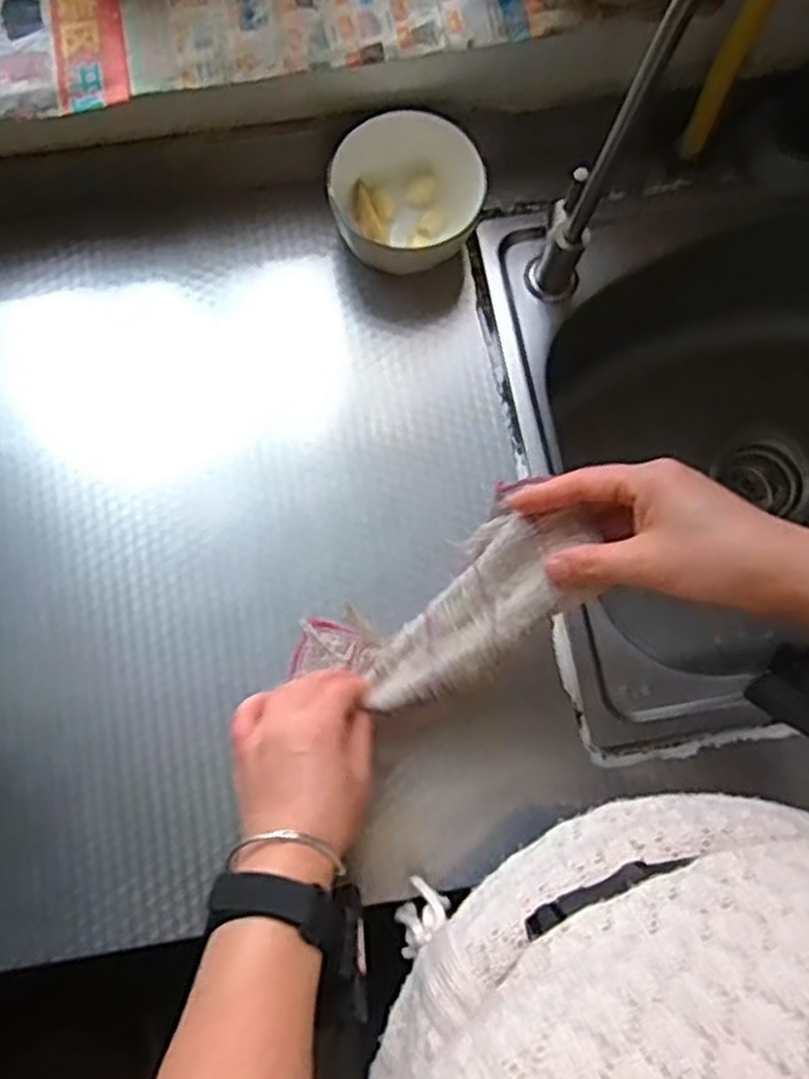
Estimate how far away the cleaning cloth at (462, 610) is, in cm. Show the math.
Endpoints: (292, 679), (575, 512)
Actual size ≈ 20.4 cm
Size in the image = √((575 − 292)² + (679 − 512)²) = 329 px
Focal length ≈ 810 px
Depth = focal length × actual size / size in the image = 810 × 20.4 / 329 = 50.2 cm
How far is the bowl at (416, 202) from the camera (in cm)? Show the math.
Endpoints: (405, 109), (405, 275)
Actual size ≈ 12.7 cm
Size in the image = 275 − 109 = 166 px
Depth = focal length × actual size / size in the image = 810 × 12.7 / 166 = 62.0 cm
